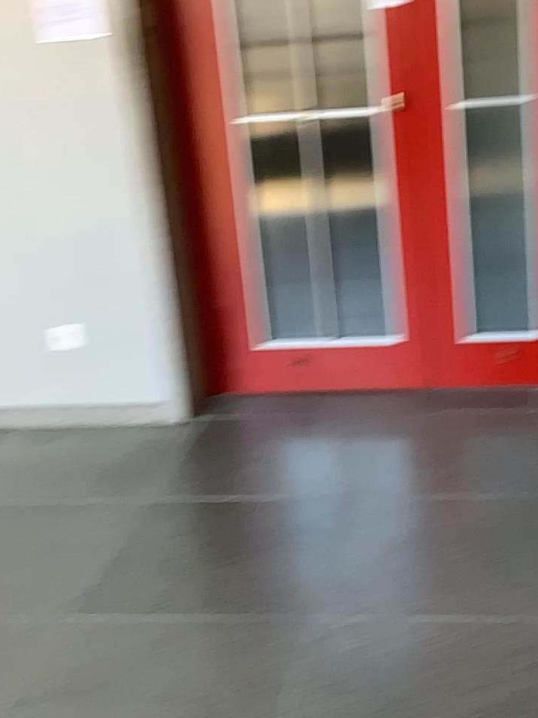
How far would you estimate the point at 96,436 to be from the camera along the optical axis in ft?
14.6

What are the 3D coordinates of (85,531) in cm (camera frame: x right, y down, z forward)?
(-56, 53, 370)

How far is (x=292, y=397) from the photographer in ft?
15.1

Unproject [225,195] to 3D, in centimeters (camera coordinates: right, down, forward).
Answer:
(-16, -60, 437)

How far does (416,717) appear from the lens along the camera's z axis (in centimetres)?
264

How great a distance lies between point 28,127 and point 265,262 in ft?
3.20

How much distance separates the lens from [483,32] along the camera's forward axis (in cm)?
403

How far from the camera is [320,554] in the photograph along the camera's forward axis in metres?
3.42

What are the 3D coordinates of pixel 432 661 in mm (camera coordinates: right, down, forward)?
(389, 713, 2833)

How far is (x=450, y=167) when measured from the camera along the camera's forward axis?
13.8 ft

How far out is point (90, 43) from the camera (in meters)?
4.03

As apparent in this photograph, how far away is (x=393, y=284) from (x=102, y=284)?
1067mm

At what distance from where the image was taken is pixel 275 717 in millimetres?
2694

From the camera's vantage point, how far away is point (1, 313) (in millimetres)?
4458
